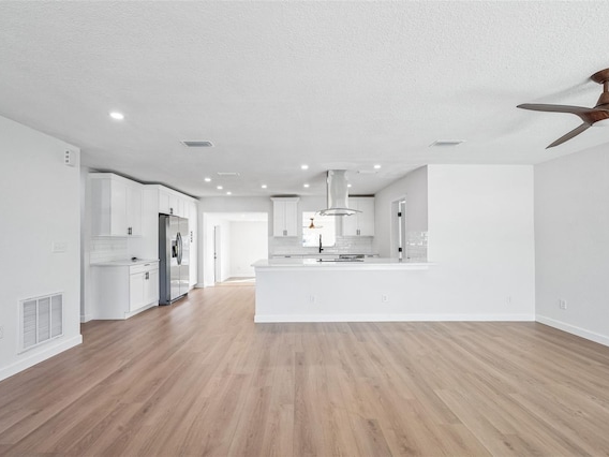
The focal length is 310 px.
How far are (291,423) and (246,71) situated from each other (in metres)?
2.46

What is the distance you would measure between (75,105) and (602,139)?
5555 mm

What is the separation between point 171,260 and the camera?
20.6 ft

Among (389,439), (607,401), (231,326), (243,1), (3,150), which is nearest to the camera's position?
(243,1)

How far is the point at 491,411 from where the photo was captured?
229 centimetres

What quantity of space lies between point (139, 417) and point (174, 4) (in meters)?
2.62

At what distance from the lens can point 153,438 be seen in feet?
6.54

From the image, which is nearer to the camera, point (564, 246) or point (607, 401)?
point (607, 401)

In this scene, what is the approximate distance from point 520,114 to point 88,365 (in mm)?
4919

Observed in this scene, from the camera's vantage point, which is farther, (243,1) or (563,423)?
(563,423)

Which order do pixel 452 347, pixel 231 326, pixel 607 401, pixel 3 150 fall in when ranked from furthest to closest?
pixel 231 326, pixel 452 347, pixel 3 150, pixel 607 401

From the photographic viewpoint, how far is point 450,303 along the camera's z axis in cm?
487

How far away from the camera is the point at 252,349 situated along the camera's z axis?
143 inches

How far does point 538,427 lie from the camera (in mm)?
2099

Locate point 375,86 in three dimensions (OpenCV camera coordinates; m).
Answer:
(0.54, -1.07, 2.31)

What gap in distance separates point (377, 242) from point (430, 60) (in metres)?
6.01

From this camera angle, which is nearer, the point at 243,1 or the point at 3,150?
the point at 243,1

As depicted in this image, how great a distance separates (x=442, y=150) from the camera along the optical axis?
406cm

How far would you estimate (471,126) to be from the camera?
3167 millimetres

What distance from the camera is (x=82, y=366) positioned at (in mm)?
3161

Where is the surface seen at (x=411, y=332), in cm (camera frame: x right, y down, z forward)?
(149, 144, 428)

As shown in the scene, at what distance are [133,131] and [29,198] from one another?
1238 mm

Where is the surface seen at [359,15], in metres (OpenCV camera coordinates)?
(0.28, -1.10, 1.58)
